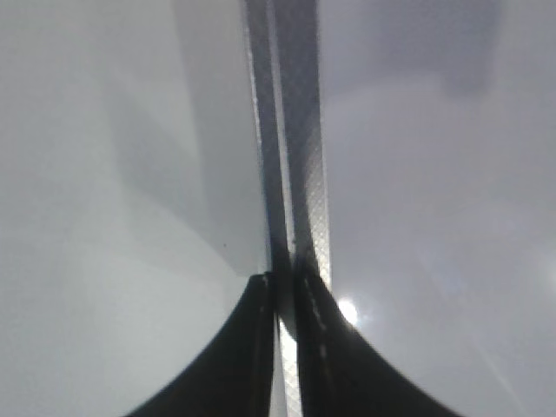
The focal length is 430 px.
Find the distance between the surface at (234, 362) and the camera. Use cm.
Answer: 7.6 centimeters.
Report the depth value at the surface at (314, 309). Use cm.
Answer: Looks like 9.6 centimeters.
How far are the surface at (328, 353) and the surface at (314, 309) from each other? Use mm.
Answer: I get 17 millimeters.
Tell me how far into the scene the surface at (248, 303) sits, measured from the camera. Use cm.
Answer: I'd estimate 9.9 centimeters.
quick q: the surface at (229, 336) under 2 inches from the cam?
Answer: nope
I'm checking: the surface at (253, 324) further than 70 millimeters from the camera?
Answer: yep
